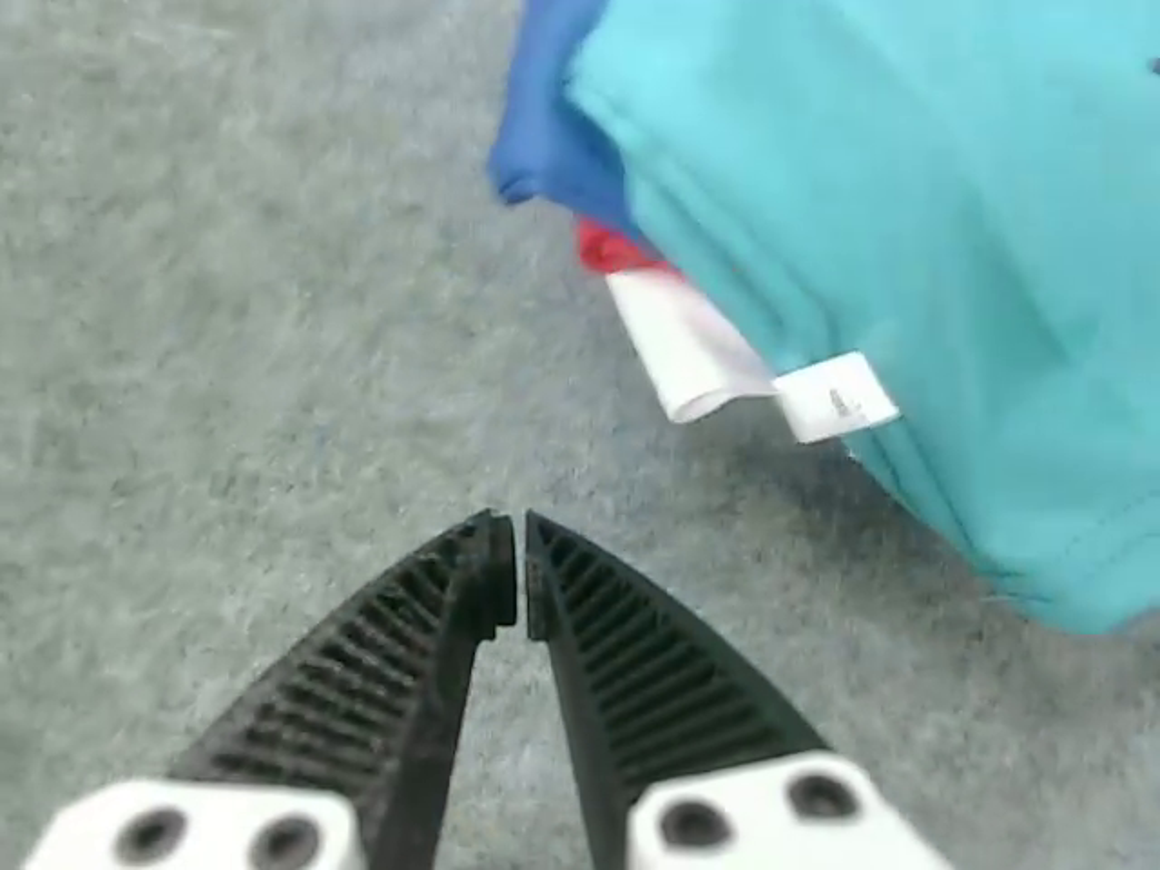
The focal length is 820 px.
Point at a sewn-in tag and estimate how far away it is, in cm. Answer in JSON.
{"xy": [836, 397], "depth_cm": 14.7}
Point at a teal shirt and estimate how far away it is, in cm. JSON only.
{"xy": [908, 182], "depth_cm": 13.3}
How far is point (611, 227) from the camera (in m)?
0.147
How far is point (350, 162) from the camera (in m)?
0.201
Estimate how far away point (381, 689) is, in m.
0.092
